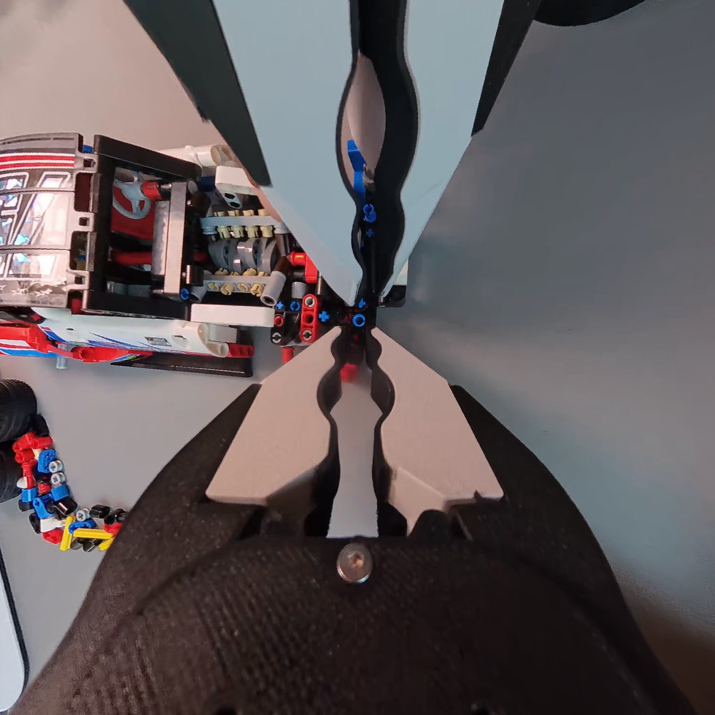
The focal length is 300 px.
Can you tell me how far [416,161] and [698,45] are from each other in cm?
17.0

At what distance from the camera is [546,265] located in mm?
149

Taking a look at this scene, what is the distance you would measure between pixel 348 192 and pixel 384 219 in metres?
0.026

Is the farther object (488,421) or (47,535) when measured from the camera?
(47,535)

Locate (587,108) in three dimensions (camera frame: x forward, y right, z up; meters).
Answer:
(0.146, 0.112, 0.121)

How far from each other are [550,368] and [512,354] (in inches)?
0.72

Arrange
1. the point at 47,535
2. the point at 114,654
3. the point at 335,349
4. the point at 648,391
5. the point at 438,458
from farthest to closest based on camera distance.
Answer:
the point at 47,535 > the point at 648,391 > the point at 335,349 > the point at 438,458 > the point at 114,654

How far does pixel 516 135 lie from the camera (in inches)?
6.00

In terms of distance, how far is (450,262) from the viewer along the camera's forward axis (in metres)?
0.158

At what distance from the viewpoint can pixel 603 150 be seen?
144 millimetres

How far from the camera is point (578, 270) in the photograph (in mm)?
146

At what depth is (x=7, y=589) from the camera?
0.218 meters

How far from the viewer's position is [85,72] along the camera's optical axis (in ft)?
0.691

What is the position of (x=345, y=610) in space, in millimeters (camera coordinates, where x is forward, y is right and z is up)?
(45, -2, -38)

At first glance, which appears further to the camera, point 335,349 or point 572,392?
point 572,392

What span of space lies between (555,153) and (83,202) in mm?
218

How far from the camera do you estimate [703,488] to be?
5.25 inches
